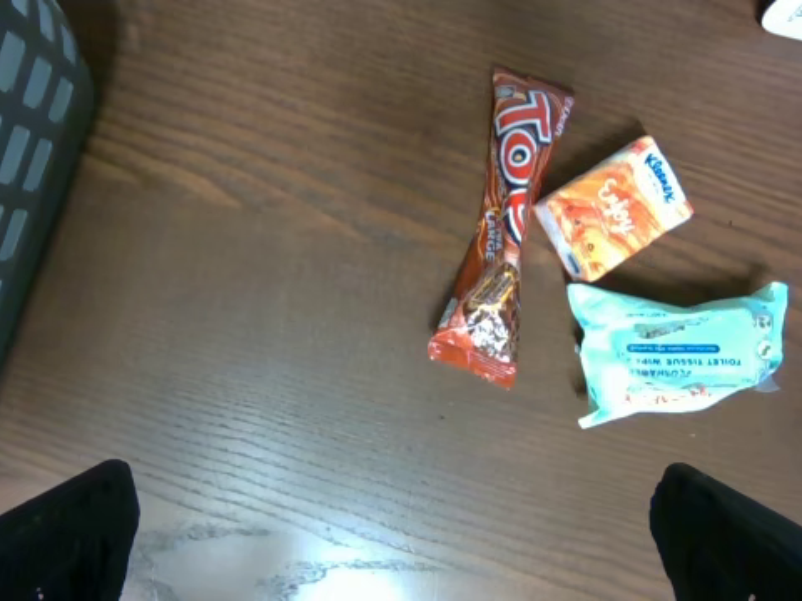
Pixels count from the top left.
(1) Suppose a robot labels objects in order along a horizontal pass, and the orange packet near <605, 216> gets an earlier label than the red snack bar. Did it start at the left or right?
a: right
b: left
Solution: a
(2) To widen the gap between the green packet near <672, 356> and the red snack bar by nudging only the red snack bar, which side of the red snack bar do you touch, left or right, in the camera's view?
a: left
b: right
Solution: b
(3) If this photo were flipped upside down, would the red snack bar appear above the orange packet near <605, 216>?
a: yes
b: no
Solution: a
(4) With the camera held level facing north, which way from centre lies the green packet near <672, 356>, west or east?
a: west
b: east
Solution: b
